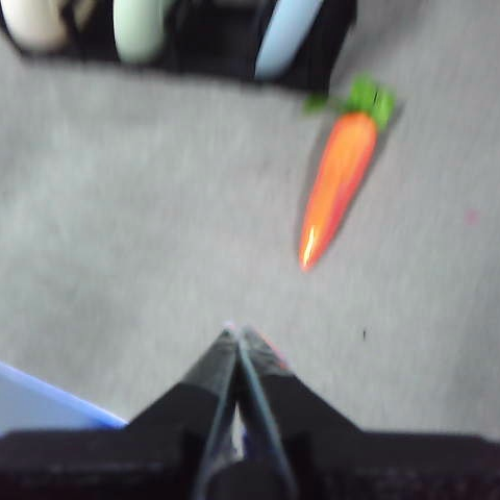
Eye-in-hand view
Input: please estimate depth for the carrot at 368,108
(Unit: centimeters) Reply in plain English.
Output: Along the camera's viewing axis, the carrot at 368,108 is 41.4 cm out.
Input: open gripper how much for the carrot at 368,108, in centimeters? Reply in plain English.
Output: Measured across, the carrot at 368,108 comes to 3.8 cm.
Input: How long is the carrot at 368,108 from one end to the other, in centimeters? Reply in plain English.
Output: The longest measurement of the carrot at 368,108 is around 17.1 cm.
